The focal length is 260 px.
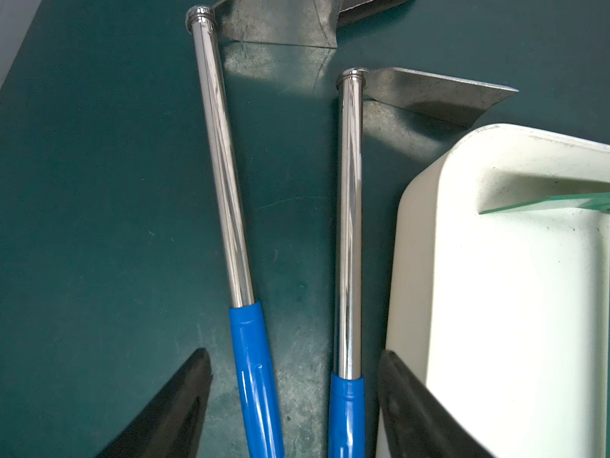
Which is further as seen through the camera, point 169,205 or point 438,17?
point 438,17

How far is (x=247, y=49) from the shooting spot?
9.62 inches

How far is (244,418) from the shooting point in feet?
0.609

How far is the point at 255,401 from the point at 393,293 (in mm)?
130

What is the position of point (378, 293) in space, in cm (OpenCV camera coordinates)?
(6.4, 5.2, 22.8)

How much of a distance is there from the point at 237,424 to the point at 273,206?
0.167 metres

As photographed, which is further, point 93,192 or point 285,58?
point 285,58

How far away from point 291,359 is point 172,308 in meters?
0.106

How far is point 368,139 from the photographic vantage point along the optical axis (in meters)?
0.246

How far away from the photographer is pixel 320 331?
8.63 inches

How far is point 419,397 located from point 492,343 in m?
0.210

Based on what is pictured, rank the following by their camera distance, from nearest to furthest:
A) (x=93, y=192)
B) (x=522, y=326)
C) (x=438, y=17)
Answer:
1. (x=93, y=192)
2. (x=522, y=326)
3. (x=438, y=17)

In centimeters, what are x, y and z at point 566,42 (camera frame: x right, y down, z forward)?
(28.2, -18.8, 28.3)

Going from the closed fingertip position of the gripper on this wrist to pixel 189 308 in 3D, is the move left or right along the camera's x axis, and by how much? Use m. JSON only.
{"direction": "left", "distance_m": 0.092}

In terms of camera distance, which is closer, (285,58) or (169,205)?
(169,205)

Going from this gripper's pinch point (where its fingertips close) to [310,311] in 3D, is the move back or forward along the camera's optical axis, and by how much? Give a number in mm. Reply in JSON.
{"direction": "forward", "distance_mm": 124}

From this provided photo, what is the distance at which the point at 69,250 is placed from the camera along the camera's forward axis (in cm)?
20.5

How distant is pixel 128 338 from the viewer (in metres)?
0.202

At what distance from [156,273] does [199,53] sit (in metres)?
0.179

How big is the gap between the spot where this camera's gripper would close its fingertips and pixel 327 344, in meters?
0.131

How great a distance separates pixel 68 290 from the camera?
0.201 meters

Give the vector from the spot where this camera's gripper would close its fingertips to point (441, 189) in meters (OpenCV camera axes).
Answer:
(0.092, -0.072, 0.072)

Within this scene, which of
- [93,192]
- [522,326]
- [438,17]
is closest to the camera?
[93,192]

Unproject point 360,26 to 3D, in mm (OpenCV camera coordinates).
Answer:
(56, -195, 261)

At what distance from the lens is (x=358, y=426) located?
7.57 inches

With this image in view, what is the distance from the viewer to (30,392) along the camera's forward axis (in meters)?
0.189

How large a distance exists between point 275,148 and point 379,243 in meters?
0.125
